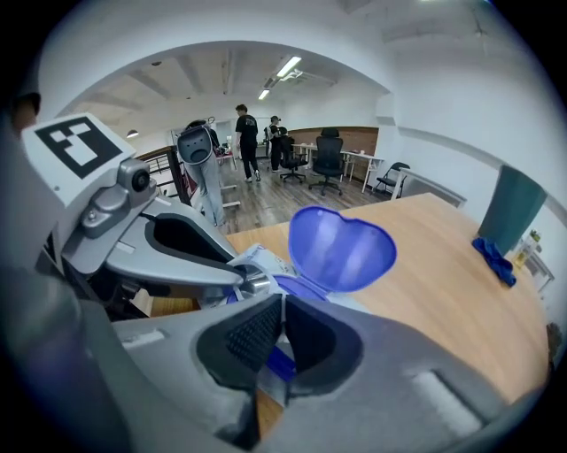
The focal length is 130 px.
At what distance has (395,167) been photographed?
210.0 centimetres

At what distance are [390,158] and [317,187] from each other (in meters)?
1.709

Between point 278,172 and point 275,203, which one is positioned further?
point 278,172

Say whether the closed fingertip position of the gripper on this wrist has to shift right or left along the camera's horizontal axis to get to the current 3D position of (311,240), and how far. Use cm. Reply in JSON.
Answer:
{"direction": "right", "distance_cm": 3.5}

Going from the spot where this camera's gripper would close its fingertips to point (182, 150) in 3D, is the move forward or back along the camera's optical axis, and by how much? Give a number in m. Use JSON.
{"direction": "forward", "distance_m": 0.871}

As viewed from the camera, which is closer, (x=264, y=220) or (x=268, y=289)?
(x=268, y=289)

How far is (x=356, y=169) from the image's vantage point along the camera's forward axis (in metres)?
3.168

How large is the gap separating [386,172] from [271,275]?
328.3cm

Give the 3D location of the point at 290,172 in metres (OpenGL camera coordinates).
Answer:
(0.126, 1.647, -3.749)

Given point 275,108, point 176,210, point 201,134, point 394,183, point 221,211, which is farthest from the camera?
point 275,108

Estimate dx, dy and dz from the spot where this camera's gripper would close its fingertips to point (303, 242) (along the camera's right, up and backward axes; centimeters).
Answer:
(2.6, 3.7, -3.8)

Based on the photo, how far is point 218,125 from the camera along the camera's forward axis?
437.1 centimetres

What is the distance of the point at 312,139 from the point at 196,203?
4344 millimetres

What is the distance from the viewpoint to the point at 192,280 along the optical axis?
7.4cm

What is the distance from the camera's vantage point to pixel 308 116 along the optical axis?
13.176 feet

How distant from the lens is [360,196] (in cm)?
241.2

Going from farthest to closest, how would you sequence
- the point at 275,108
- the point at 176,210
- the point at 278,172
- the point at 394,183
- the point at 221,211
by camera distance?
1. the point at 275,108
2. the point at 278,172
3. the point at 394,183
4. the point at 221,211
5. the point at 176,210

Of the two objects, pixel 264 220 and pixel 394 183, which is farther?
pixel 394 183

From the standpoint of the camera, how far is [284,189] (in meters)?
2.550

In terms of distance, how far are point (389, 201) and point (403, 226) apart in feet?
0.500

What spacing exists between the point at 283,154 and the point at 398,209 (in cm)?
283.7

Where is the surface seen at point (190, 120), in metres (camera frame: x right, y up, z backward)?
(-3.715, 4.205, -3.711)

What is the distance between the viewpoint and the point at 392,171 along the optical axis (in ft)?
7.349

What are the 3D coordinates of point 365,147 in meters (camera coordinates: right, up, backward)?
(1.972, 2.004, -2.725)

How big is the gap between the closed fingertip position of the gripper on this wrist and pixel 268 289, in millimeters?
11

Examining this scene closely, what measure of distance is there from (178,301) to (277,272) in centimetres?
12.7

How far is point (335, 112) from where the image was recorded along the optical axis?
3051 mm
